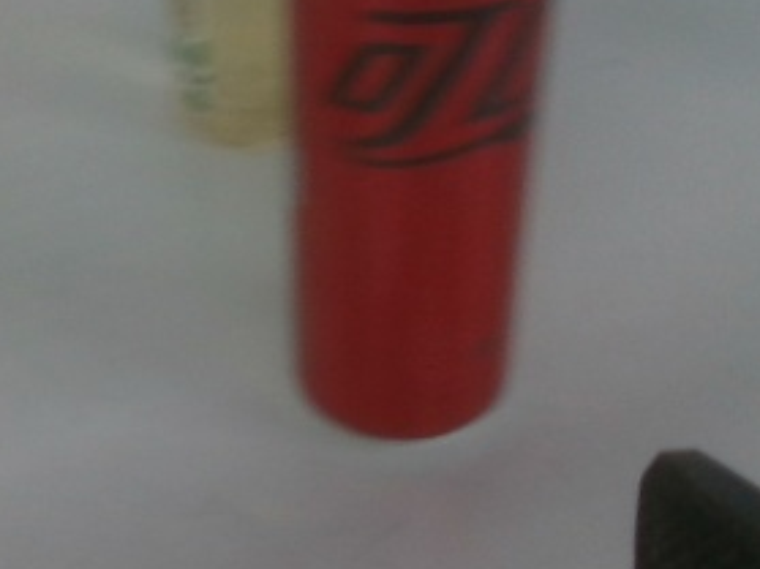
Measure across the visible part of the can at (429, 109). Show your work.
Actual span: about 4.9 cm
Edges: (296, 103), (536, 114)
Span in the image = sqrt((536 - 296)^2 + (114 - 103)^2) = 240 px
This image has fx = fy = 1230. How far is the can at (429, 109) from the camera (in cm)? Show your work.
Depth = focal length * actual span / span in the image = 1230 * 4.9 / 240 = 25.1 cm
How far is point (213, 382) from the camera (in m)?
0.34
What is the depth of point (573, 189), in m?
0.40
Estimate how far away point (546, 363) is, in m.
0.33
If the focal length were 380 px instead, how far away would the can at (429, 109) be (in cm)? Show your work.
Depth = focal length * actual span / span in the image = 380 * 4.9 / 240 = 7.8 cm
